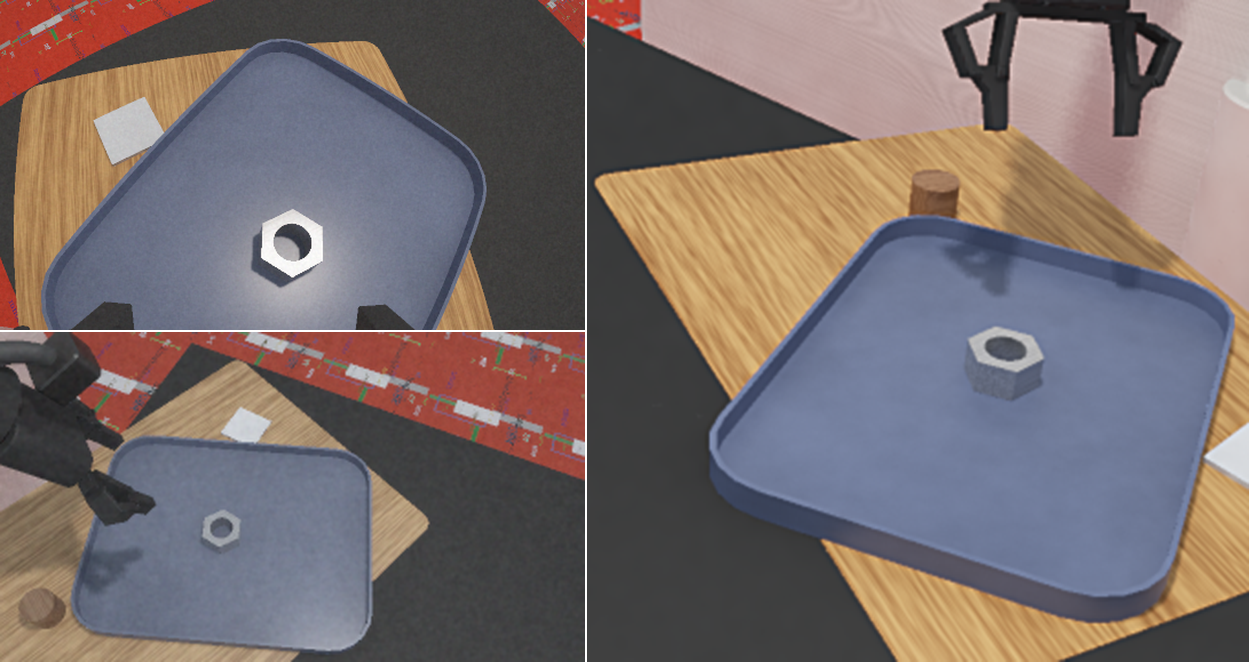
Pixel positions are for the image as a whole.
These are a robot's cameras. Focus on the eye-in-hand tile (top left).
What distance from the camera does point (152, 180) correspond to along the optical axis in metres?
0.248

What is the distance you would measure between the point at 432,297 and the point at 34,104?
0.359 metres

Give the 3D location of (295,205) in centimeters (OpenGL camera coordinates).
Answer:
(0.3, -2.9, -26.0)

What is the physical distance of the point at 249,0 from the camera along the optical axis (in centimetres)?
36.0

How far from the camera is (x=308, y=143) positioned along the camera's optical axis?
0.286 m

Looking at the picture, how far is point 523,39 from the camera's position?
0.445 metres

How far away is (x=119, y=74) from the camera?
0.948ft

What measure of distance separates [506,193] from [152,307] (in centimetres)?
31.3

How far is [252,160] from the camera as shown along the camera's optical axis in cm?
27.0

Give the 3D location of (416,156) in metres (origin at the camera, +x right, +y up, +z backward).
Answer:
(0.104, 0.007, -0.300)

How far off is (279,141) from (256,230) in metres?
0.074

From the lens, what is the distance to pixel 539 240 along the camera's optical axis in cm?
29.2

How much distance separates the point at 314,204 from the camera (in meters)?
0.263

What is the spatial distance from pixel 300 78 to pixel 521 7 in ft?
1.501
